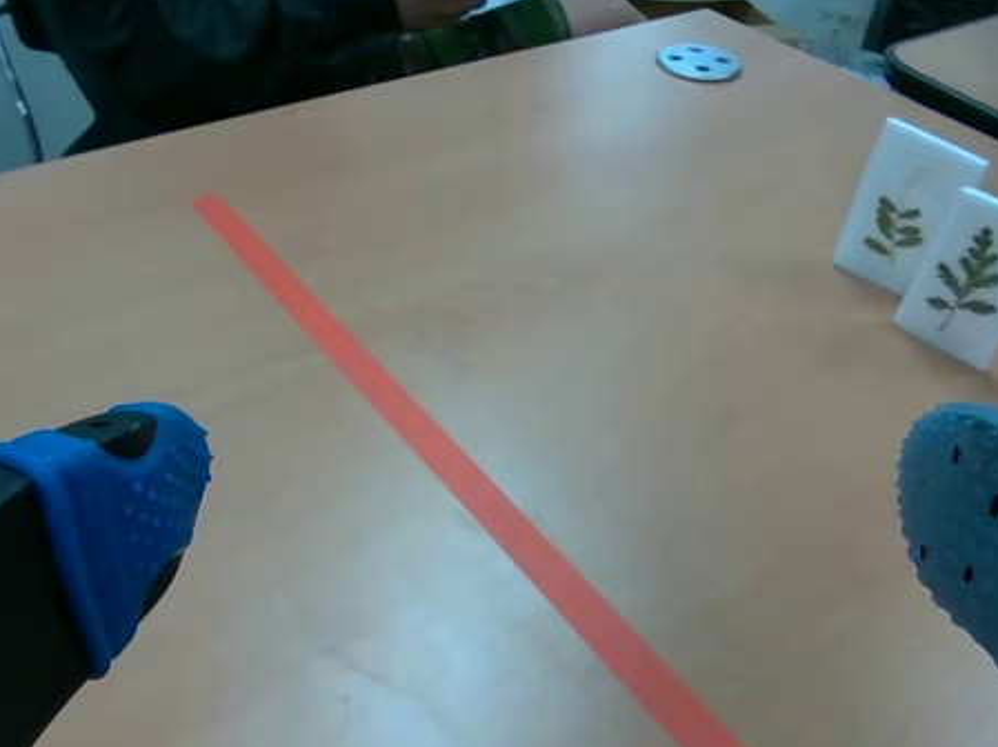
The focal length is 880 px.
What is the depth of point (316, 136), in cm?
59.9
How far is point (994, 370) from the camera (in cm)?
48.0
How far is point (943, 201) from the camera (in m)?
0.482
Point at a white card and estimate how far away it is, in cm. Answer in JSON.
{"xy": [914, 174], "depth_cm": 48.7}
